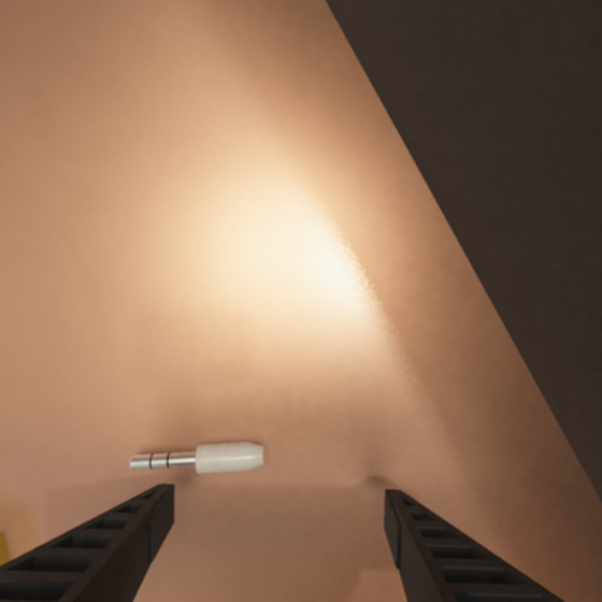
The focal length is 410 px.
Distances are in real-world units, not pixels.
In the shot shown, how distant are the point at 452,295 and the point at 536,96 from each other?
0.329 ft

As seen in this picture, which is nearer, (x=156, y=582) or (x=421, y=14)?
(x=421, y=14)

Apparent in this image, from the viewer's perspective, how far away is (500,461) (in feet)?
0.63

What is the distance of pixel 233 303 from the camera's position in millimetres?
189

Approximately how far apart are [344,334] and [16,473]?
163 millimetres

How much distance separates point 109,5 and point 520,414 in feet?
0.86

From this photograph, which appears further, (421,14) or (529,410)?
(529,410)

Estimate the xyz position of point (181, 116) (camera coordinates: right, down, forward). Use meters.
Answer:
(-0.054, -0.083, 0.187)

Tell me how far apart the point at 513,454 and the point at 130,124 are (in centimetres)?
23.1

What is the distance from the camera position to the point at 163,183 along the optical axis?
0.19m

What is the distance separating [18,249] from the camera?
7.40 inches

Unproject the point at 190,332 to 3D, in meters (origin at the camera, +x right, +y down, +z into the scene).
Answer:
(-0.050, 0.014, 0.189)

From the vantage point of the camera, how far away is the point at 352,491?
0.627 feet

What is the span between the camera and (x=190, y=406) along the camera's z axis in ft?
0.62

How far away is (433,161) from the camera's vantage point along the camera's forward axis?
171 mm

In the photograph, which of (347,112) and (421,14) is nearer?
(421,14)

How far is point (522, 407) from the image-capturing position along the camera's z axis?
19.1cm
